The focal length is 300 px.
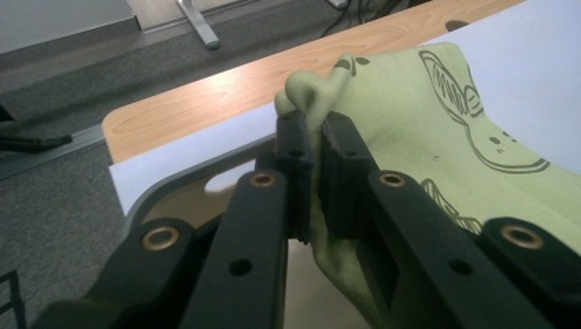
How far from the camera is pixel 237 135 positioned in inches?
12.50

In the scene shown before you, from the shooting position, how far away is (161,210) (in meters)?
0.191

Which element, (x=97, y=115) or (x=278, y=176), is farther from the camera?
(x=97, y=115)

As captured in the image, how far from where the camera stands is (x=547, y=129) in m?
0.344

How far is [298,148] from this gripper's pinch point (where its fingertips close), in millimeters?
15

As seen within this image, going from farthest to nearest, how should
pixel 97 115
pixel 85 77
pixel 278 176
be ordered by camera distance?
1. pixel 85 77
2. pixel 97 115
3. pixel 278 176

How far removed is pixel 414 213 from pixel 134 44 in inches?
66.01

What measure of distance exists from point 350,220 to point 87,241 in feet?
3.413

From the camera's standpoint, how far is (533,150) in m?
0.325

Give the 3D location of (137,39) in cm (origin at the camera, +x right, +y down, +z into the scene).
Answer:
(-75.1, -61.7, 145.2)

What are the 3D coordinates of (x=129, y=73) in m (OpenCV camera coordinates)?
(-0.716, -0.406, 1.315)

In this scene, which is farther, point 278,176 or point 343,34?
point 343,34

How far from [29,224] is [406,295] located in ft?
3.929

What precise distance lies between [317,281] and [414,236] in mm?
190

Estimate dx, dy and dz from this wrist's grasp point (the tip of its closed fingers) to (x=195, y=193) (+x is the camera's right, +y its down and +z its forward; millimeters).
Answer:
(-70, 25, 96)

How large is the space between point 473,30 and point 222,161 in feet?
1.515

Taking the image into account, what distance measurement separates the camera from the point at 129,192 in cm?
27.5

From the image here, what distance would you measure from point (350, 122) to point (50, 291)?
1.041 meters

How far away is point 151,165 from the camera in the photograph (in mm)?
292

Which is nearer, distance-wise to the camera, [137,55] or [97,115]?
[97,115]

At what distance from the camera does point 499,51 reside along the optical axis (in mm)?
424

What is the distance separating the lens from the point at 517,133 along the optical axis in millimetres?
337

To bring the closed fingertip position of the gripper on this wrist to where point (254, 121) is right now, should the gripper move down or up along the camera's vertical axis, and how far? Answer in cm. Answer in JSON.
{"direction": "up", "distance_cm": 4.3}

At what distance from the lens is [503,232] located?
0.065m

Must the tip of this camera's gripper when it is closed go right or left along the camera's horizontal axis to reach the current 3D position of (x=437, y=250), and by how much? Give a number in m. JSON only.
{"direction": "right", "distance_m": 0.024}

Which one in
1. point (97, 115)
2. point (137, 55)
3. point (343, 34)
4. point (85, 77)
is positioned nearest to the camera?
point (343, 34)

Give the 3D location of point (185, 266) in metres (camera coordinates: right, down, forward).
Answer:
(-0.022, 0.021, 0.061)
